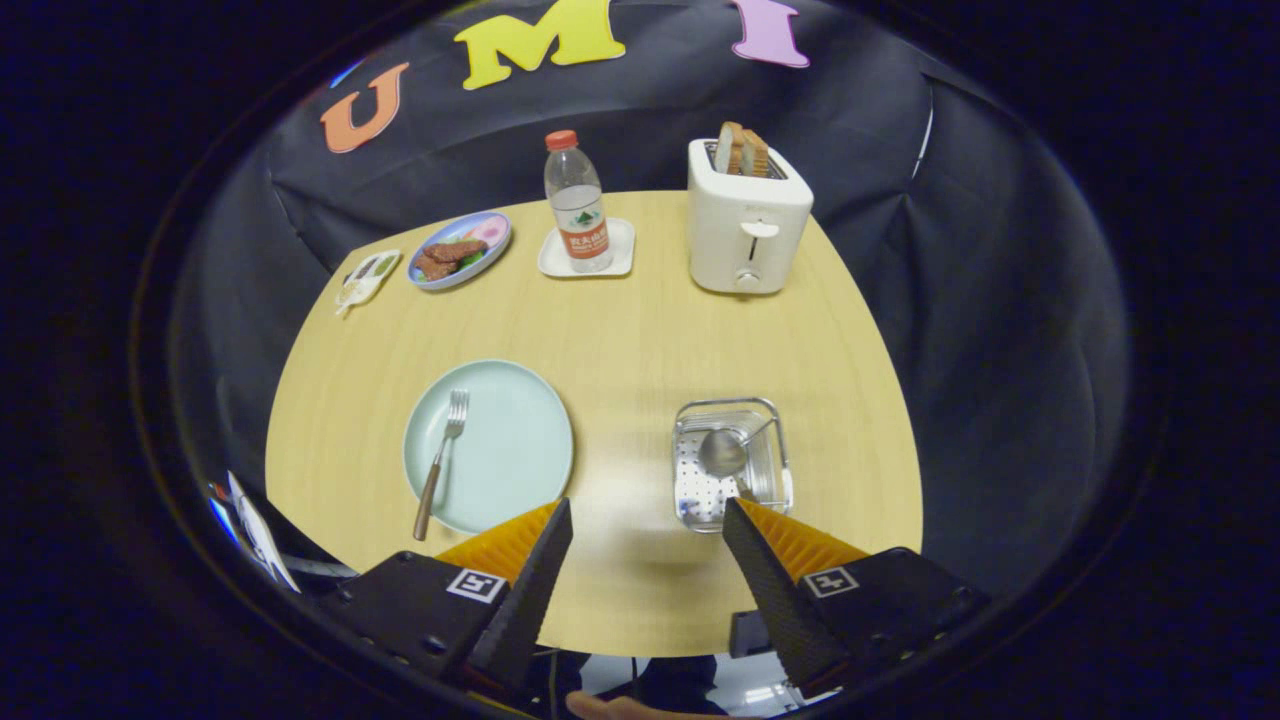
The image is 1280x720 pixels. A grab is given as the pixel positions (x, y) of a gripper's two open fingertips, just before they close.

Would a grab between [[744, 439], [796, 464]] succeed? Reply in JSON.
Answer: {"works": true}

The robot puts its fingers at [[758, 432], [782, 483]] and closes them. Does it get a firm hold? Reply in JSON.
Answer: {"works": false, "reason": "too_narrow"}

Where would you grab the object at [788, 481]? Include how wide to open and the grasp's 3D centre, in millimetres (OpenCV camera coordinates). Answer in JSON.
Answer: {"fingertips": [[743, 475], [792, 417]], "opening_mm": 68, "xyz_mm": [93, 69, 229]}

